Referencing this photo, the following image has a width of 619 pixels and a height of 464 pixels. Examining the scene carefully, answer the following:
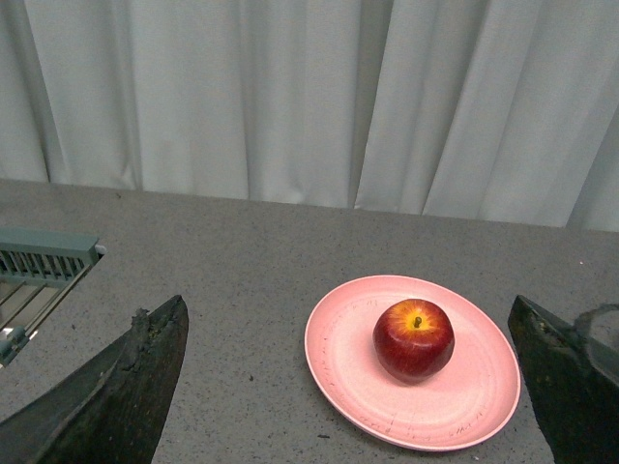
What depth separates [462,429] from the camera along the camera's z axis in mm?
363

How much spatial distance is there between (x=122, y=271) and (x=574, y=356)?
57.4 centimetres

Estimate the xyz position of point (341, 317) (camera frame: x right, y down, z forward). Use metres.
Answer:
(0.041, 0.098, 0.475)

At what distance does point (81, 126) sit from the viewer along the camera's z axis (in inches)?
27.15

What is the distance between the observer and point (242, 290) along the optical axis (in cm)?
52.7

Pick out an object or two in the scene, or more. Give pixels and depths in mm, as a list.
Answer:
- grey-green slatted rack (44, 255): 605 mm

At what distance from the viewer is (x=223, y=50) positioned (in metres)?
0.597

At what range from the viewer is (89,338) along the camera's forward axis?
0.445 m

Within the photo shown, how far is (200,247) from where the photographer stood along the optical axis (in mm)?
607

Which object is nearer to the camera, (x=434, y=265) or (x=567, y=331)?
(x=567, y=331)

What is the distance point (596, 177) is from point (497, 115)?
0.236m

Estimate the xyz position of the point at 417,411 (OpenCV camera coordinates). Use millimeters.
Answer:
(108, 172, 380)

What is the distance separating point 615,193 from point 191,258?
2.423 ft

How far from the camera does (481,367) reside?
0.422 metres

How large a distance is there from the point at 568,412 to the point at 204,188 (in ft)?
2.361

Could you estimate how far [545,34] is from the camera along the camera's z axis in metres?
0.552

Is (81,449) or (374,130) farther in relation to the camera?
(374,130)

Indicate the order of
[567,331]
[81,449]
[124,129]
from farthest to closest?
[124,129], [567,331], [81,449]
